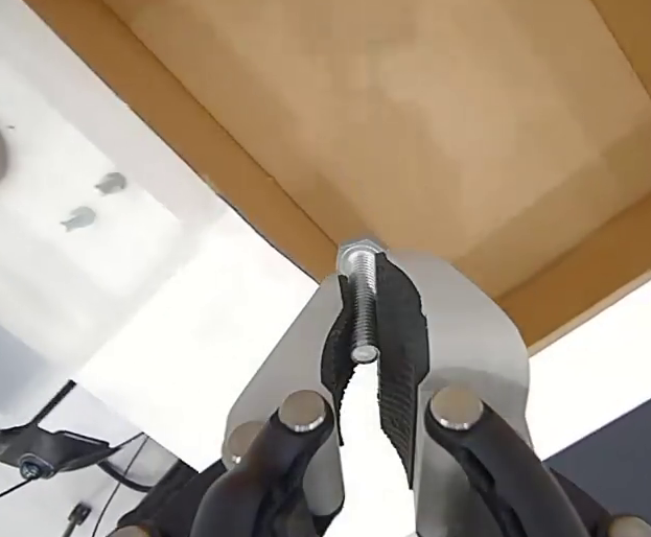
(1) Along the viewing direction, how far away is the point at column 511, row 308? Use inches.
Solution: 12.1 inches
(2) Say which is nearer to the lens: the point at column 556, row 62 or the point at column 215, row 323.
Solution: the point at column 556, row 62
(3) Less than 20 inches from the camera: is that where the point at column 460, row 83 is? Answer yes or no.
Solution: yes
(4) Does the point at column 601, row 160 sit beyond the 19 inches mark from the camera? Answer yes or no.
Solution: no
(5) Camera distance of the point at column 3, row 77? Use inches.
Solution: 12.9 inches
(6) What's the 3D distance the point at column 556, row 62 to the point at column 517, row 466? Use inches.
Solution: 10.2 inches
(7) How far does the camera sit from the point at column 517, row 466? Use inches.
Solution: 2.8 inches
